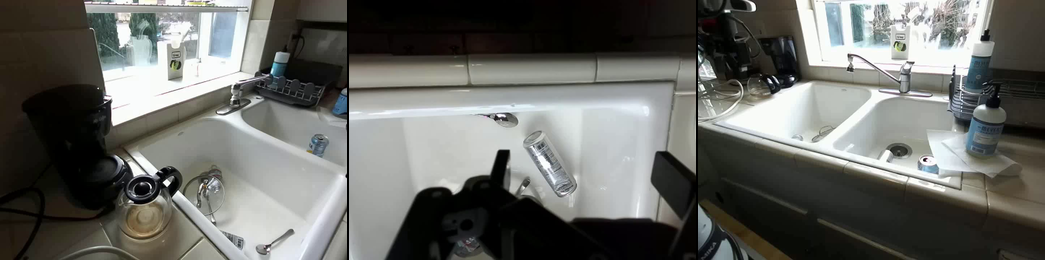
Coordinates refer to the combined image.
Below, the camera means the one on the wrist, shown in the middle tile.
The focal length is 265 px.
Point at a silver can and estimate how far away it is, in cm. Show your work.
Position in the image: (550, 164)
Edge pixels: (539, 171), (560, 157)
Size in pixels = sqrt((560 - 539)^2 + (171 - 157)^2) = 25 px
Actual size ≈ 5.1 cm
Distance from the camera = focal length * actual size / size in pixels = 265 * 5.1 / 25 = 54.1 cm
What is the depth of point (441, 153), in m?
0.521
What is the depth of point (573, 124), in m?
0.535
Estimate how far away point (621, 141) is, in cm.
40.5
